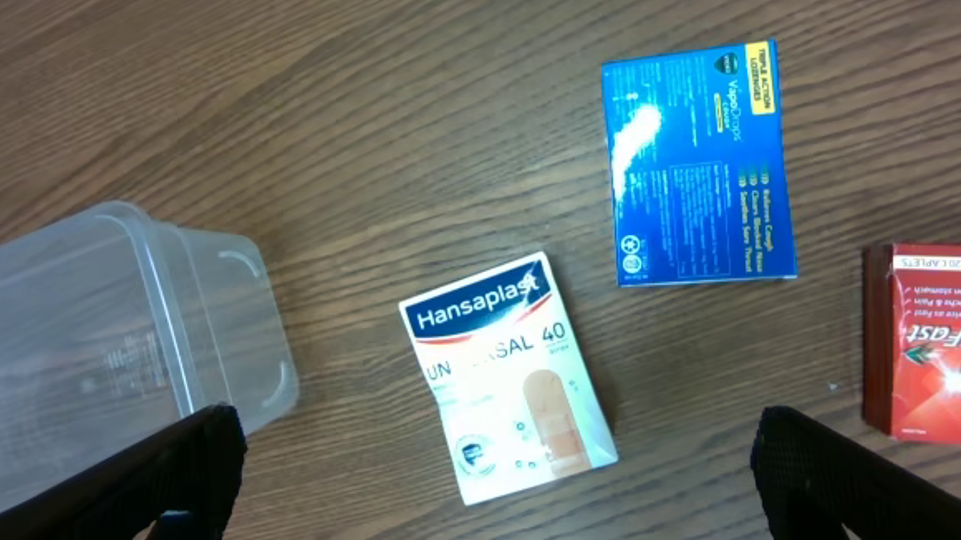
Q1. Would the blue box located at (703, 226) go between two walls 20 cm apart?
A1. Yes

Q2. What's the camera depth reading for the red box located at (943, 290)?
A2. 23.1 cm

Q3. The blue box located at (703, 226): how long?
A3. 11.0 cm

